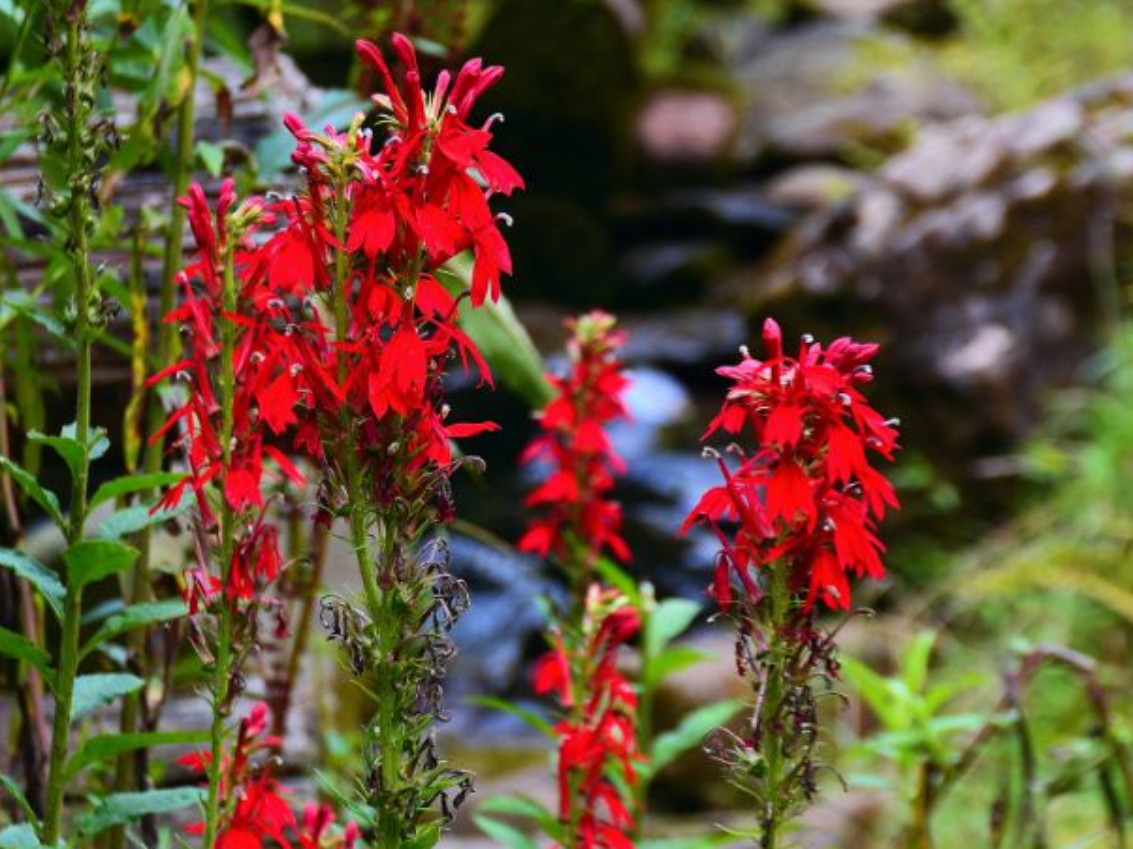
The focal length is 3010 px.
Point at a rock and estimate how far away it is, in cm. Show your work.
Position in the image: (838, 93)
Endpoints: (744, 98), (970, 89)
Size in pixels = √((970 - 744)² + (98 - 89)²) = 226 px
Physical size ≈ 35.5 cm
Distance = focal length · physical size / size in pixels = 3010 · 35.5 / 226 = 472.8 cm
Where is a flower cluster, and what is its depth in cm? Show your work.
Position in the image: (396, 262)
Endpoints: (379, 497), (409, 46)
Size in pixels = √((409 - 379)² + (497 - 46)²) = 452 px
Physical size ≈ 17.5 cm
Distance = focal length · physical size / size in pixels = 3010 · 17.5 / 452 = 116.5 cm
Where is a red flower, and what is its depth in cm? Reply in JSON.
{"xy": [597, 748], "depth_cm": 145.2}
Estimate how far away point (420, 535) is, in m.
1.187
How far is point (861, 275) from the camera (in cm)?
346.4
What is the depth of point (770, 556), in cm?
116.4
